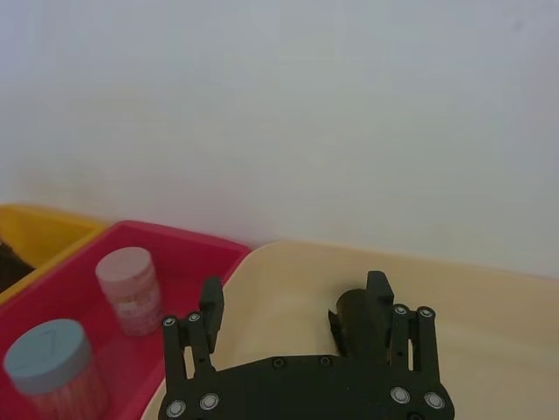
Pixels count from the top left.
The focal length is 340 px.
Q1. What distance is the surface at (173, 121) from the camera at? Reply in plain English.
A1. The distance from the camera to the surface at (173, 121) is 34.3 centimeters.

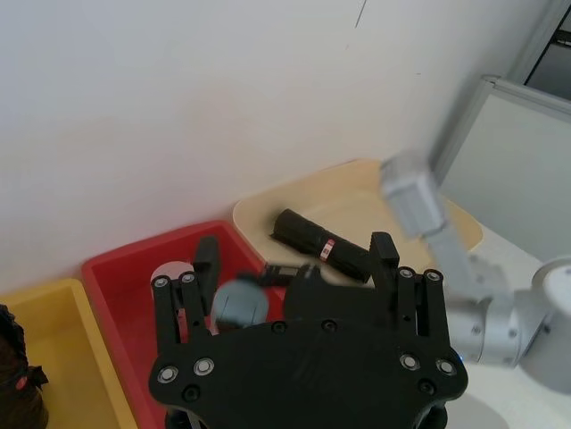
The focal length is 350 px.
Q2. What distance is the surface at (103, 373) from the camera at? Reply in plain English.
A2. The distance from the camera to the surface at (103, 373) is 29.2 centimeters.

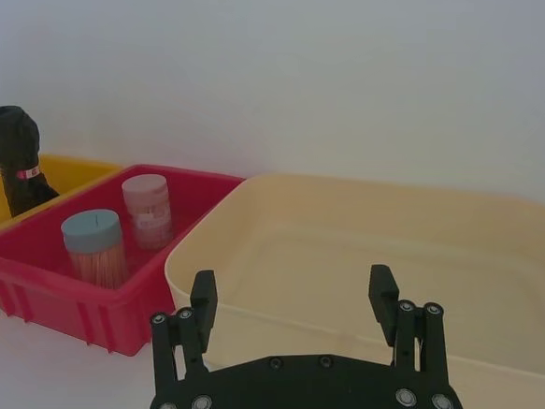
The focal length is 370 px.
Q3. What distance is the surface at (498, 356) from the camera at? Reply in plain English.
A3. The distance from the camera to the surface at (498, 356) is 30.8 centimeters.

